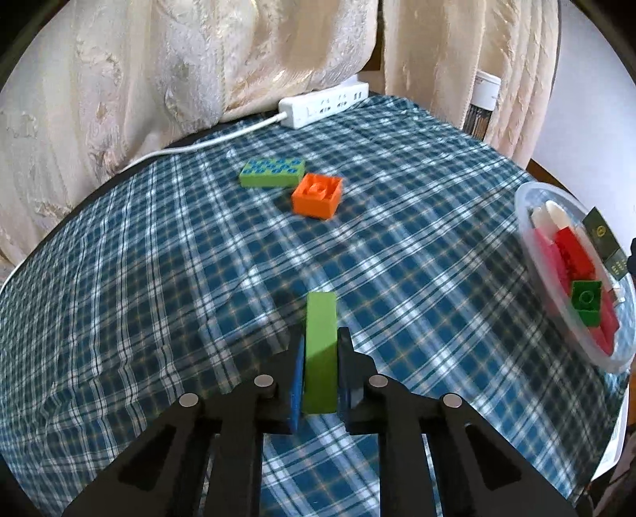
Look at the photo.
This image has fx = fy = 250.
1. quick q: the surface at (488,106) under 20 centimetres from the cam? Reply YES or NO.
NO
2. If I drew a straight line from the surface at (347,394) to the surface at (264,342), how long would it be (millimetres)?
76 millimetres
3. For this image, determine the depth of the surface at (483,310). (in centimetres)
14.2 centimetres
